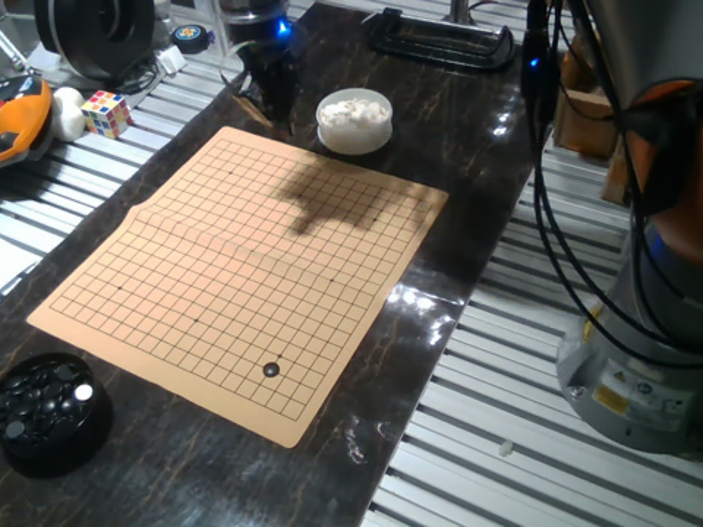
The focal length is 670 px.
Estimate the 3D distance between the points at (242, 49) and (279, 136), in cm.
13.6
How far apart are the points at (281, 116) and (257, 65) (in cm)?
9.8
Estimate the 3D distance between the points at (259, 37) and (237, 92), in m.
0.076
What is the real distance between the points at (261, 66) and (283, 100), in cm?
6.9
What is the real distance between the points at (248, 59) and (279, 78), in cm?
6.0
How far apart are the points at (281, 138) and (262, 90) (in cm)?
8.0
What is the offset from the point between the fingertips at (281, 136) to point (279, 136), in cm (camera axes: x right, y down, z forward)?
-0.2, 0.3, -1.8
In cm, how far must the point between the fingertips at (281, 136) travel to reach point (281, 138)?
1.8
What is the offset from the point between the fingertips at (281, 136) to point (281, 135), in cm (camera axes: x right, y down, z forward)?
0.2, 0.2, -1.9
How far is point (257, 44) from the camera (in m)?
0.834
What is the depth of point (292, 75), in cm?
93.4
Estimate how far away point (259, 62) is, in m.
0.859
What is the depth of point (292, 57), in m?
0.921
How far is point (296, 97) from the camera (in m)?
0.939
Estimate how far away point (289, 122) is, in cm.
94.3
